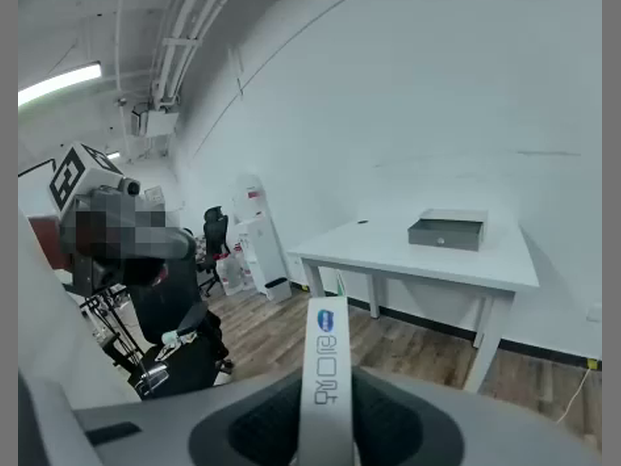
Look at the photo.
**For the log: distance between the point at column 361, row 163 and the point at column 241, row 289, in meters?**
~2.07 metres.

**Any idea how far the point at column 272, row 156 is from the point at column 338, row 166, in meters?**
~0.72 metres.

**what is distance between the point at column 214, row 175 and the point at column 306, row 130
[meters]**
~1.94 metres.

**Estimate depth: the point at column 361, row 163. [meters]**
~1.14 metres.

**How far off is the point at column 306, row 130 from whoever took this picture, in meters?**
~1.38 metres.

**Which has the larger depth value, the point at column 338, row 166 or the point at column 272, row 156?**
The point at column 272, row 156.

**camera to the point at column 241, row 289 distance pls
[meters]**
~2.42 metres.

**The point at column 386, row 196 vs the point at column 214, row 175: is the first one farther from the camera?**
No.

